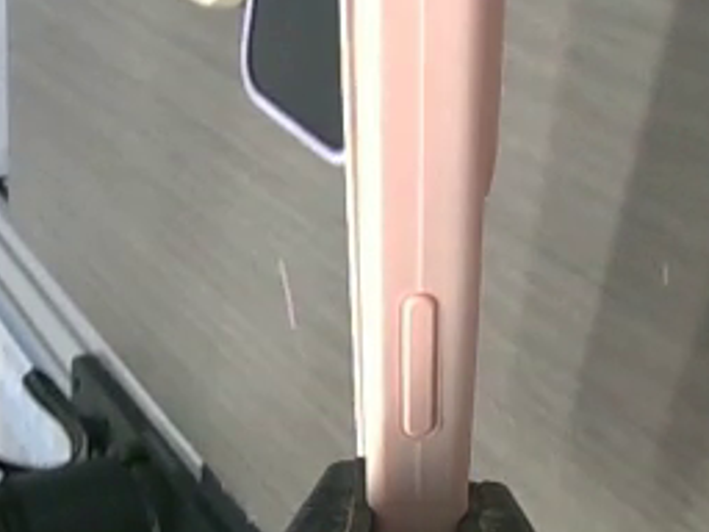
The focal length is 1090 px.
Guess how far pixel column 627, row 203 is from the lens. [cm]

23.4

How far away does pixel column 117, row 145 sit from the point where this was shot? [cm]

48.8

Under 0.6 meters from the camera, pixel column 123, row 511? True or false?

True.

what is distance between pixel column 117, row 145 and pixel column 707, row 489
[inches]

13.2

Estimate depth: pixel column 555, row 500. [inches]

10.4

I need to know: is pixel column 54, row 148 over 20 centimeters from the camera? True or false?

True.

